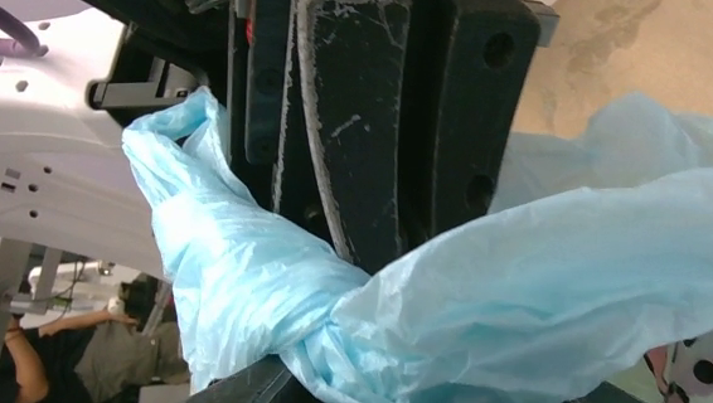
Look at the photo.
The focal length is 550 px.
How far does the camera sit from the surface at (x=537, y=100)? Reply in plain English. Roughly 0.404 meters from the viewpoint.
From where this photo was taken, how far away is the surface at (x=357, y=280)? Reply in plain English. Maybe 0.117 meters.
How far does the surface at (x=539, y=392) lie from the point of view of this shot? Reply in plain English. It's roughly 0.088 meters from the lens.
What depth would a depth sensor at the camera report for the surface at (x=398, y=203)? Reply in plain English. About 0.131 meters.
depth from camera for the surface at (x=689, y=249)
Reply in plain English. About 0.097 meters.
Calculate the distance from the surface at (x=537, y=100) to the surface at (x=539, y=392). Reply in plain English. Straight line: 0.350 meters.
Find the real distance, not the image one, between the surface at (x=689, y=249) and the surface at (x=357, y=280). Reply in plain English. About 0.067 meters apart.
